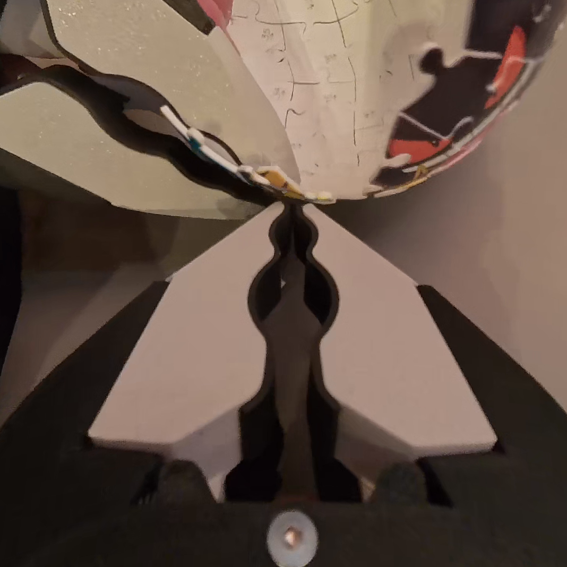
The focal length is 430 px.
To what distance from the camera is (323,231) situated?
113 mm

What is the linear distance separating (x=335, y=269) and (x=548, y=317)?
88mm

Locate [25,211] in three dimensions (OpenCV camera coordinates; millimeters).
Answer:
(-131, -39, 218)

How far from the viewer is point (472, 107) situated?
0.09 m

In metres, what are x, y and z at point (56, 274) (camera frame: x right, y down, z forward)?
(-0.105, -0.006, 0.201)

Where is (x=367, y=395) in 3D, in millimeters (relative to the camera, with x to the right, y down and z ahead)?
(14, 18, 73)

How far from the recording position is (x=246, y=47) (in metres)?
0.15

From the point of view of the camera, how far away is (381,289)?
0.09 metres

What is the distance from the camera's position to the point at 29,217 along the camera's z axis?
0.709 feet

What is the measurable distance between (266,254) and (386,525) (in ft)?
0.21

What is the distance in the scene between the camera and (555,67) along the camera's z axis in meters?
0.17

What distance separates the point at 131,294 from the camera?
7.37 inches

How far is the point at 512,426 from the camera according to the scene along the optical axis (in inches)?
2.69

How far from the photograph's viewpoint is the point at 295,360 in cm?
16.0
